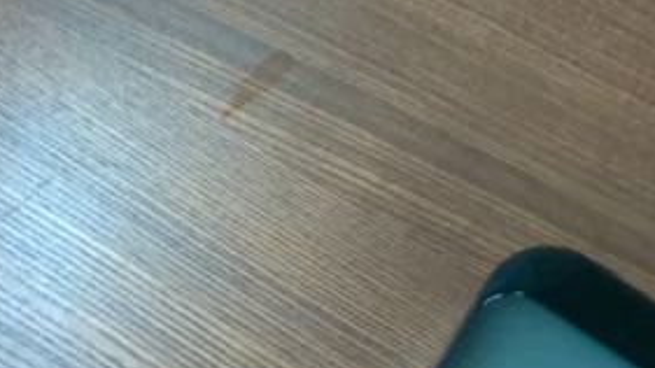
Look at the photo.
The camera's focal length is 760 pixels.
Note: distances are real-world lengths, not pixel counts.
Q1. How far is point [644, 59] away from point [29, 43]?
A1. 24.9 centimetres

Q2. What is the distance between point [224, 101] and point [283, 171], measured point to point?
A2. 3.6 centimetres

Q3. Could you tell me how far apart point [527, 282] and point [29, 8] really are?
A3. 21.5 centimetres

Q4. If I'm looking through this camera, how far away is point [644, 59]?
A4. 31.8 centimetres

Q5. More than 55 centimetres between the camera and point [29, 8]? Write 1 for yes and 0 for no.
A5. 0

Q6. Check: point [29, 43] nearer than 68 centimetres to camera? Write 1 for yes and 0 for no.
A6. 1

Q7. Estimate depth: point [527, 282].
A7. 26.3 centimetres

